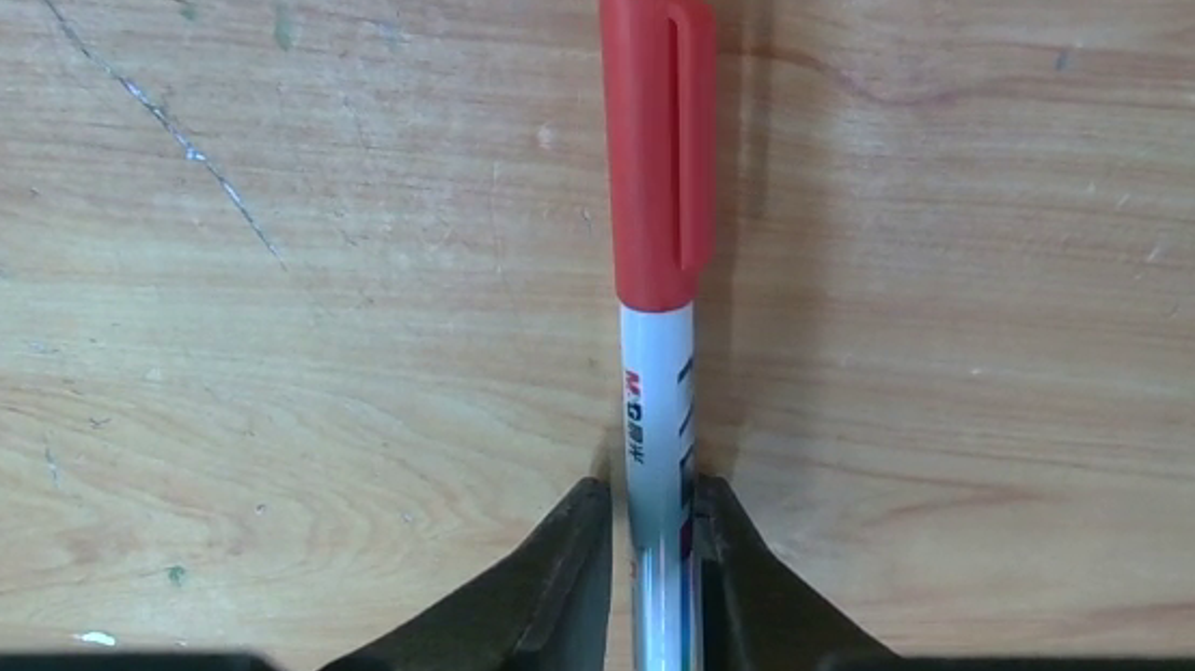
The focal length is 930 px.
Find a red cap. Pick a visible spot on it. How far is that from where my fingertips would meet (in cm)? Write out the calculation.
Where the fingertips would meet: pixel (652, 500), depth ≈ 14.9 cm
Red cap: pixel (650, 7), depth ≈ 10.4 cm
Forward = object depth - fingertip depth = 10.4 - 14.9 = -4.5 cm
Right of the fingertips ≈ 0.2 cm
Down from the fingertips ≈ -6.1 cm
Total distance = √(forward² + right² + down²) = √((-4.5)² + 0.2² + (-6.1)²) = 7.6 cm
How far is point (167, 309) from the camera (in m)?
0.14
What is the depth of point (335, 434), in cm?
14.6
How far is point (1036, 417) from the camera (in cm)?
14.1
